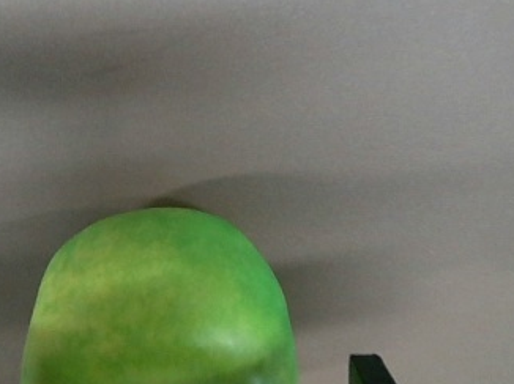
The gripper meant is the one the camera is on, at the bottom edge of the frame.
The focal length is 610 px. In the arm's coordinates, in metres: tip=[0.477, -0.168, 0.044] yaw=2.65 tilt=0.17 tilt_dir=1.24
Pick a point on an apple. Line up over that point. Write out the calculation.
Apple: at (160, 373)
Spot straight below the gripper: (170, 368)
Error right in the picture ≈ -0.001 m
Error up in the picture ≈ 0.004 m
Picture right, in the arm's axes = (cos(yaw), sin(yaw)) = (cos(2.65), sin(2.65)) = (-0.882, 0.472)
Picture up, in the arm's axes = (-sin(yaw), cos(yaw)) = (-0.472, -0.882)
Move = error right × picture right + error up × picture up = -0.001 × (-0.882, 0.472) + 0.004 × (-0.472, -0.882) = (-0.001, -0.004) m
New position = tip + move = (0.477, -0.168) + (-0.001, -0.004) = (0.476, -0.172) m
Length of the move = √((-0.001)² + (-0.004)²) = 0.004 m
Already lined up (within 0.02 m)? 0.004 < 0.02, so yes
